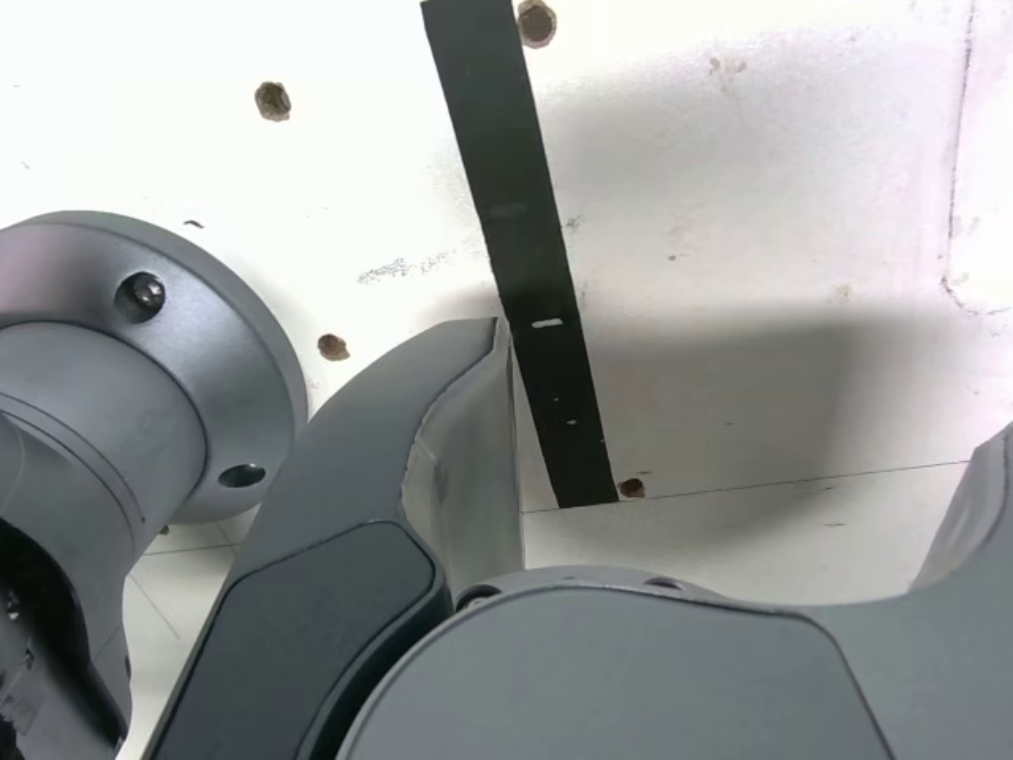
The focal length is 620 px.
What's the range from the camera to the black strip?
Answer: 13.7 cm
